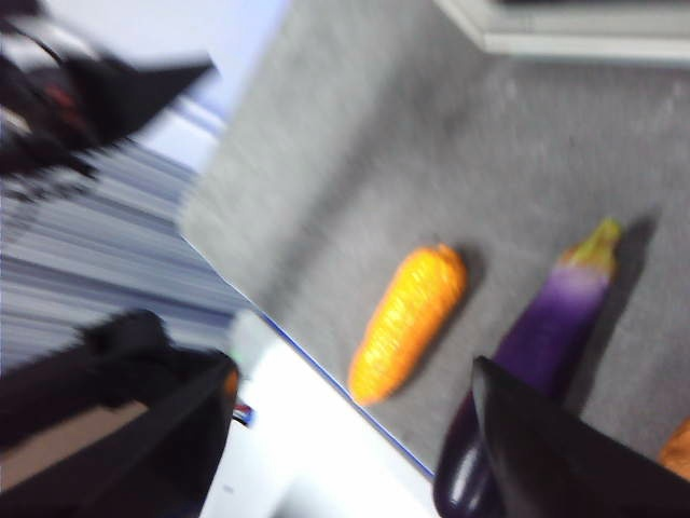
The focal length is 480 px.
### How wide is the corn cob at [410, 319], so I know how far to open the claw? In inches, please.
~1.9 in

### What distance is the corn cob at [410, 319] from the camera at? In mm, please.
~349 mm

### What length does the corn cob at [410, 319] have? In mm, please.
~137 mm

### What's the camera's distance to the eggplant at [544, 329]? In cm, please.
~27.6 cm

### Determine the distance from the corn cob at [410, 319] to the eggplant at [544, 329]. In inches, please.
~3.9 in

